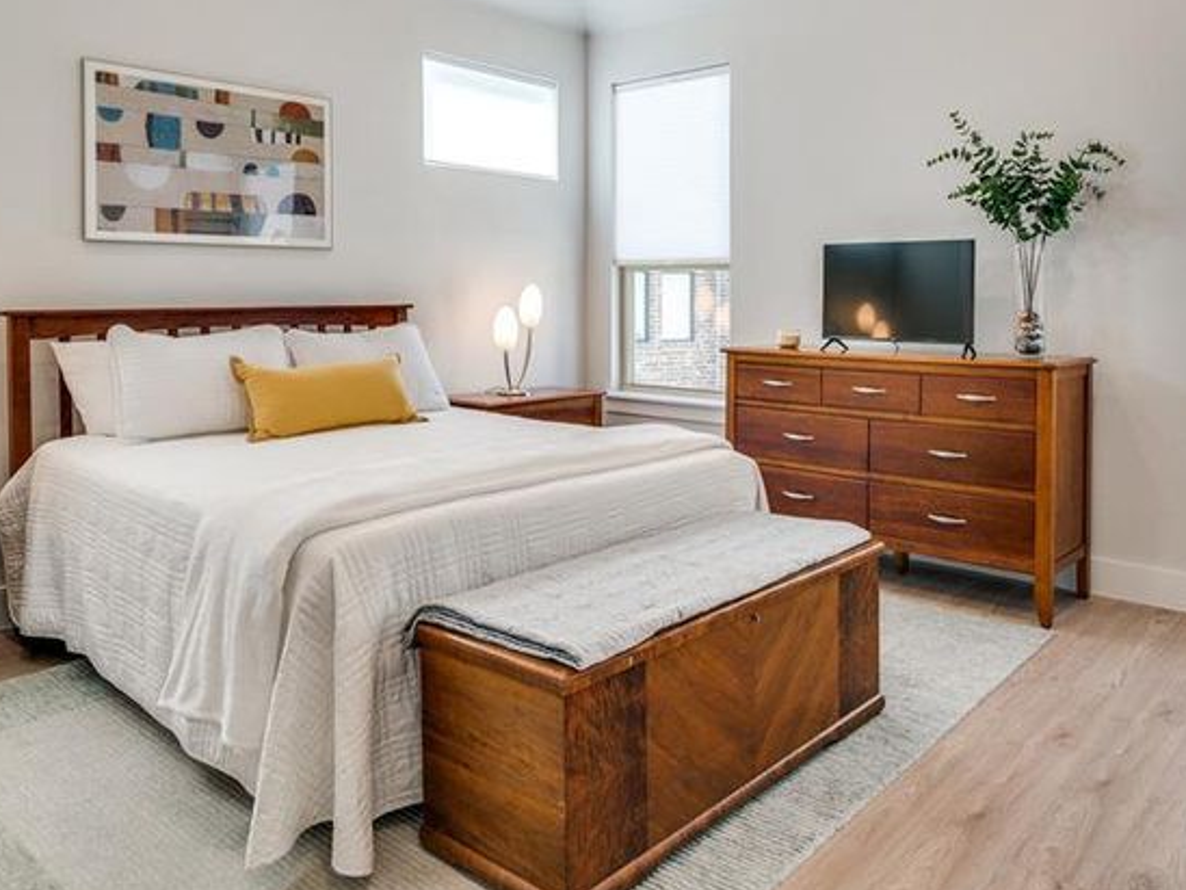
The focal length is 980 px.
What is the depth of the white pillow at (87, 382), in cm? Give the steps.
Edges: (77, 339), (94, 435)
Actual size ≈ 34.6 cm
Size in the image = √((94 - 77)² + (435 - 339)²) = 97 px
Distance = focal length × actual size / size in the image = 980 × 34.6 / 97 = 349.6 cm
